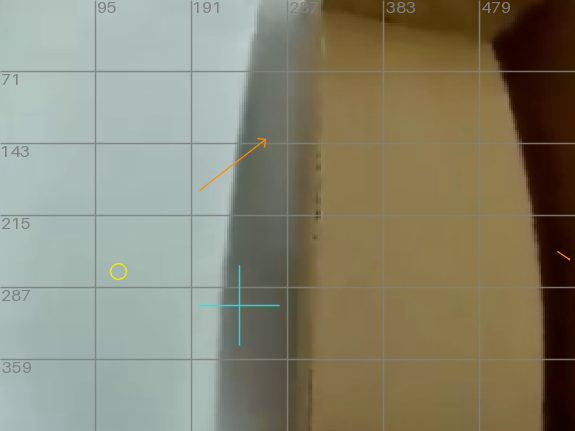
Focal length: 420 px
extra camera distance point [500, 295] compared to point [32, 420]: 4.0 centimeters.
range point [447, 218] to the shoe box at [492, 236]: 2.8 centimeters.
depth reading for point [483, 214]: 20.2 centimeters.
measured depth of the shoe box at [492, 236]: 19.8 centimeters.
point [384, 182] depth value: 20.1 centimeters.
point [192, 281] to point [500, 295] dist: 14.9 centimeters.
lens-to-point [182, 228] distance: 18.6 centimeters.
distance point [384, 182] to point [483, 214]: 5.6 centimeters.
